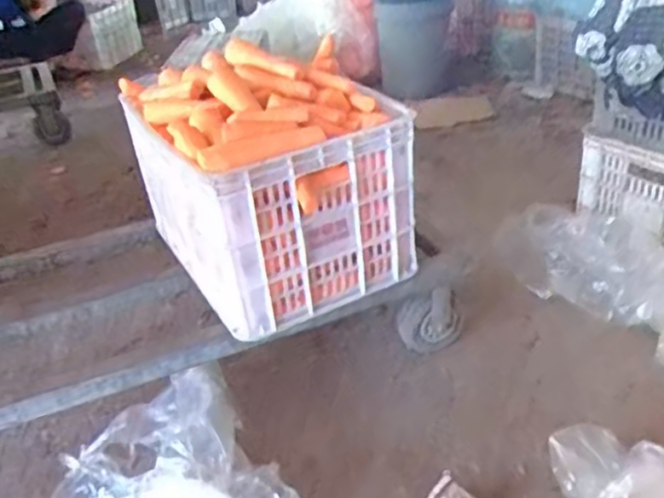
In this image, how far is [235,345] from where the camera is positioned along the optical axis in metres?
1.01

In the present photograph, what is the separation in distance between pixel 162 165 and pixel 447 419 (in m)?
0.64

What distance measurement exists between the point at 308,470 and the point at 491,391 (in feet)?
1.11

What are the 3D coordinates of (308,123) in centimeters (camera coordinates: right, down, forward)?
(-3.3, -17.5, 90.2)

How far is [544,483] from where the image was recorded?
38.04 inches

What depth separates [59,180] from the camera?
92.07 inches

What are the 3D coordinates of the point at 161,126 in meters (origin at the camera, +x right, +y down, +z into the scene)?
(-0.271, -0.195, 1.035)

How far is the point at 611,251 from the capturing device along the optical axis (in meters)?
1.32

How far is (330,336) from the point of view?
1281mm

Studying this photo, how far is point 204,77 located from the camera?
1.05 metres

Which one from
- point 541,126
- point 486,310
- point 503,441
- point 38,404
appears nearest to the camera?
point 38,404

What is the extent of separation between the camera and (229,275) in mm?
1032

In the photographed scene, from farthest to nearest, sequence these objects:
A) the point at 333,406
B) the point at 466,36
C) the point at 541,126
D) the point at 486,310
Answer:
the point at 466,36 → the point at 541,126 → the point at 486,310 → the point at 333,406

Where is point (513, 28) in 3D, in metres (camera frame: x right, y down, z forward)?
(0.677, -0.822, 2.423)

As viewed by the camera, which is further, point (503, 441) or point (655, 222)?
point (655, 222)

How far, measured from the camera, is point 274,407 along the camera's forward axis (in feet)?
3.88

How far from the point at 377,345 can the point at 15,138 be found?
196.1 centimetres

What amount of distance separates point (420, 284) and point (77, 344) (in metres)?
0.75

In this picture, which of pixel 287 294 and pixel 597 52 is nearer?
pixel 287 294

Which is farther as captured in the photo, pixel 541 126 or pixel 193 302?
pixel 541 126

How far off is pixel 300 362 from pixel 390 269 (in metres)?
0.31

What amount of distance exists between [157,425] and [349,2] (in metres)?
1.87

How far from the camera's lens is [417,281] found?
1.10m
